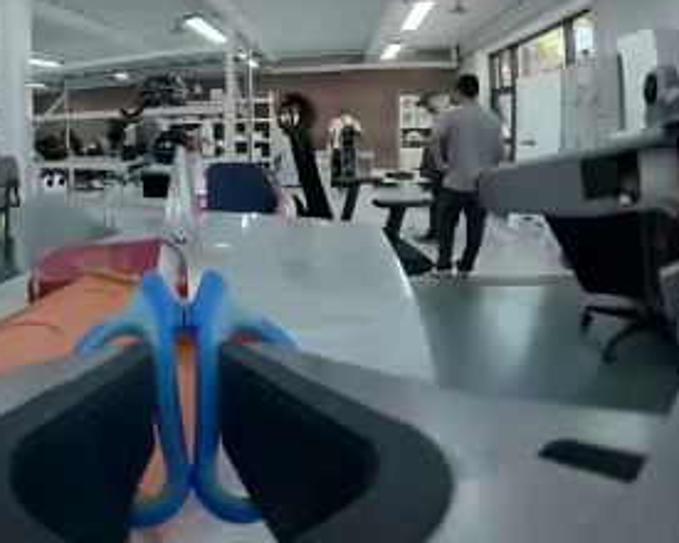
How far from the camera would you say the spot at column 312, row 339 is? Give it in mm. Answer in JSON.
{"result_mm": 521}
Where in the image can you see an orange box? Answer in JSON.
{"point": [43, 344]}
